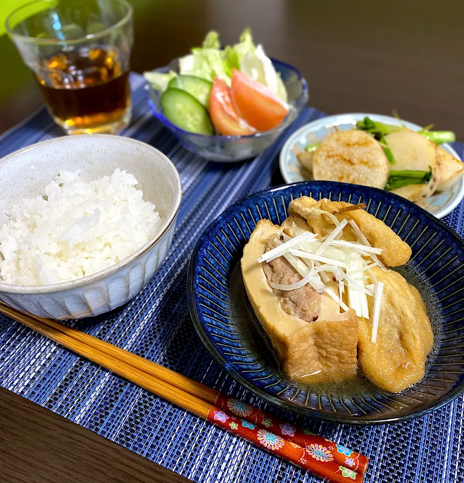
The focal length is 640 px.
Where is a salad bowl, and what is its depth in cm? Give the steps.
Location: (235, 143)
Edges: (174, 134), (304, 105)
Apparent span = sqrt((304 - 174)^2 + (134 - 105)^2) = 133 px
Actual span: about 10.1 cm
Depth = focal length * actual span / apparent span = 640 * 10.1 / 133 = 48.6 cm
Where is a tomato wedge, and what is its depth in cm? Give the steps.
Location: (256, 102)
Edges: (232, 69), (278, 125)
Apparent span = sqrt((278 - 232)^2 + (125 - 69)^2) = 72 px
Actual span: about 5.5 cm
Depth = focal length * actual span / apparent span = 640 * 5.5 / 72 = 48.9 cm
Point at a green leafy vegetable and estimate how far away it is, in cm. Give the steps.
Location: (231, 60)
Edges: (181, 58), (278, 73)
Apparent span = sqrt((278 - 181)^2 + (73 - 58)^2) = 98 px
Actual span: about 8.3 cm
Depth = focal length * actual span / apparent span = 640 * 8.3 / 98 = 54.2 cm
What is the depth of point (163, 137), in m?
0.533
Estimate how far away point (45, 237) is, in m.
0.369
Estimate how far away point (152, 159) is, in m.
0.406
